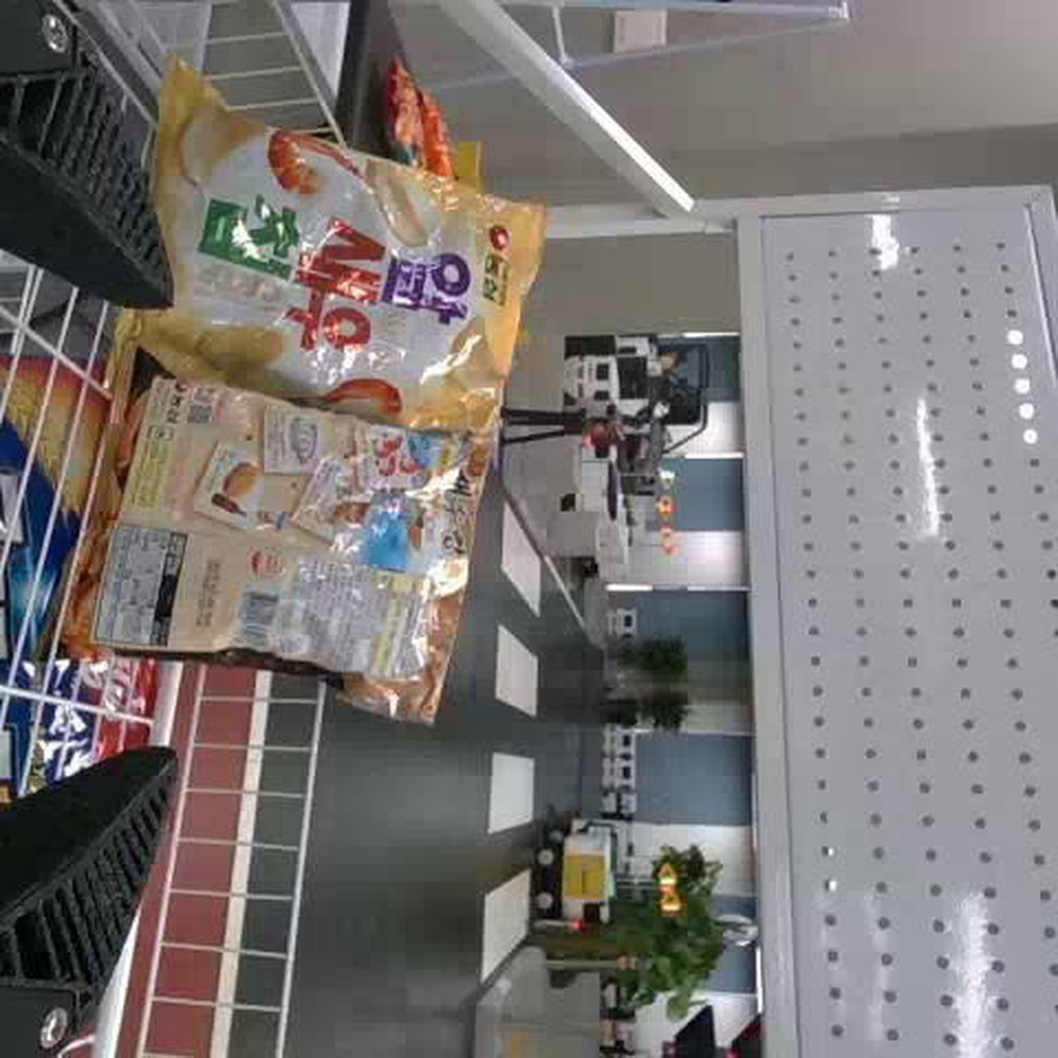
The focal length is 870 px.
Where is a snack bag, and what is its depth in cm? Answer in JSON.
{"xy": [347, 281], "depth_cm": 50.5}
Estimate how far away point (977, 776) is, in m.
0.435
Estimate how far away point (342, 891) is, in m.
3.270
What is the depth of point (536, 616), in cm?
691.9
